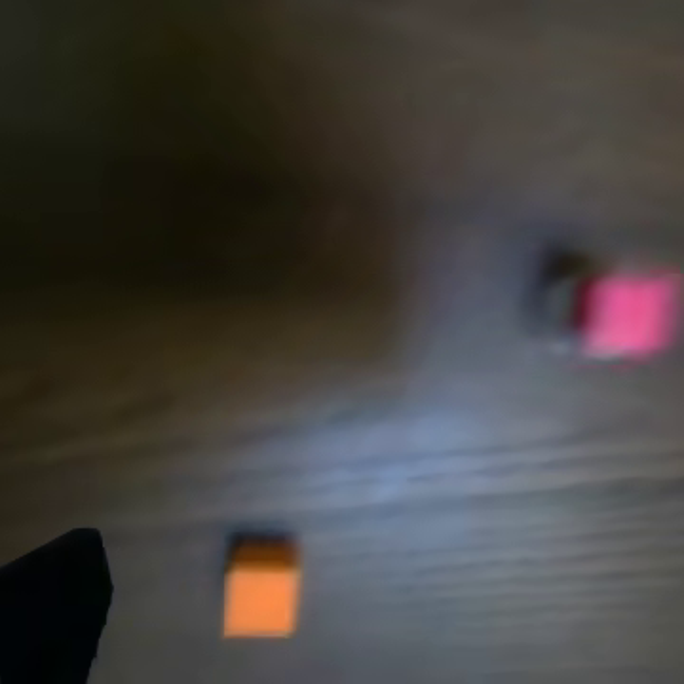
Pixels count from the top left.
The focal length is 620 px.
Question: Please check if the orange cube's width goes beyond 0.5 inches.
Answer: yes

